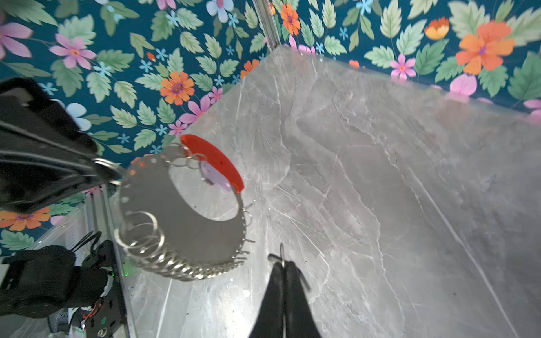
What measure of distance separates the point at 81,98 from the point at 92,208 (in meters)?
0.281

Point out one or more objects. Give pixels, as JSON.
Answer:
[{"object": "keyring", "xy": [181, 231]}, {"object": "lilac key", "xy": [215, 177]}]

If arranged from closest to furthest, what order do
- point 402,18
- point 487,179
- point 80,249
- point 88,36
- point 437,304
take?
point 437,304 < point 487,179 < point 402,18 < point 88,36 < point 80,249

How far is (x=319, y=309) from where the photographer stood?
275 millimetres

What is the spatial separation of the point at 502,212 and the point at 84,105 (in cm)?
87.1

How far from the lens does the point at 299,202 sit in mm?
365

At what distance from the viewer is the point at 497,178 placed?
11.38 inches

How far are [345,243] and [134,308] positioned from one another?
40.9 centimetres

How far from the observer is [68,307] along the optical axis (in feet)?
1.088

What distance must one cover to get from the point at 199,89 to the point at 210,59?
3.94 inches

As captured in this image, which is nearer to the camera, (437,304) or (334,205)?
(437,304)

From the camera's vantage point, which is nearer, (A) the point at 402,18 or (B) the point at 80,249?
(A) the point at 402,18

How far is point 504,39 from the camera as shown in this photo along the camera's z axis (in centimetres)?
30.0

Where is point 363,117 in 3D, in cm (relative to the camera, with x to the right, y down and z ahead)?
(17.6, -9.3, 42.0)

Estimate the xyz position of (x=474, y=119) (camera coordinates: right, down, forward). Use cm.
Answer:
(34.8, -7.3, 34.5)

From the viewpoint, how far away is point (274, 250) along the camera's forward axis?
33.5 centimetres

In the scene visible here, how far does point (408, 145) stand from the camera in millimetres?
357

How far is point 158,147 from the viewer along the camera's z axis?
0.647 metres
